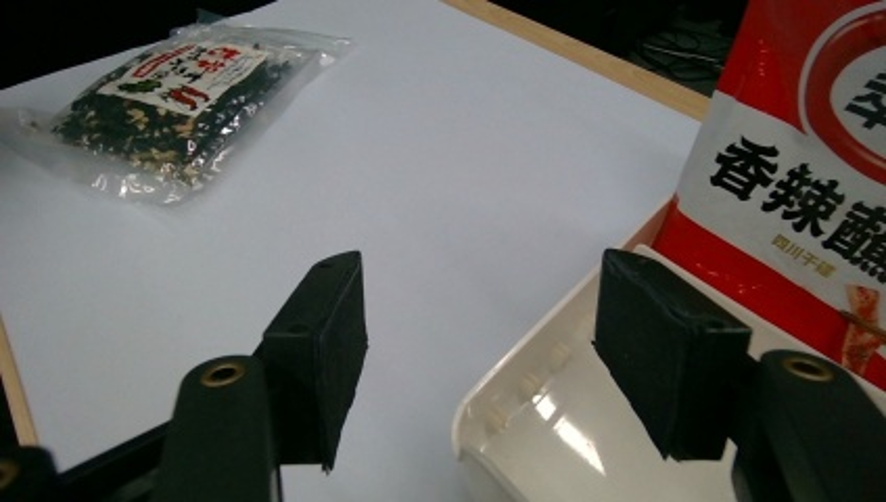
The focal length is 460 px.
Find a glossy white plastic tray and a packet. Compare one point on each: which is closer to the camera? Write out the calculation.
Glossy white plastic tray: at (552, 444), depth ≈ 22.7 cm
Packet: at (143, 139), depth ≈ 36.3 cm
Compare the depths: 22.7 < 36.3
Closer: glossy white plastic tray
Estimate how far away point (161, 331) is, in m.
0.276
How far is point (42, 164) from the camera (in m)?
0.372
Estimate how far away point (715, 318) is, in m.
0.069
